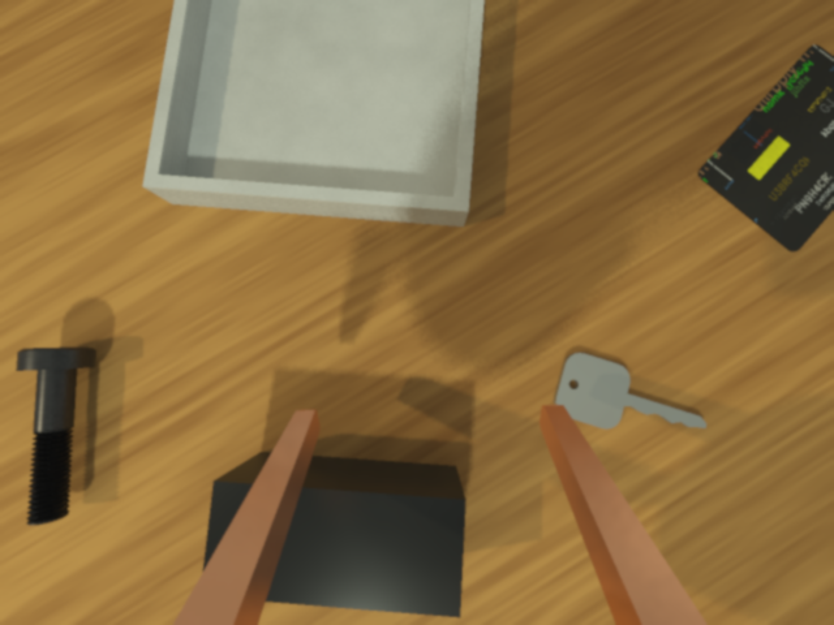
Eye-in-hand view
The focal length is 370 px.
[INFO] the key seen at x=607, y=395 distance along gripper axis (m): 0.026
[INFO] fingertip-to-block seen at x=361, y=534 distance (m): 0.042
[INFO] the key seen at x=607, y=395 lateral position vs fingertips (m; count right as positive): 0.074
[INFO] the card seen at x=783, y=155 forward offset from fingertips along the tool axis (m): 0.085
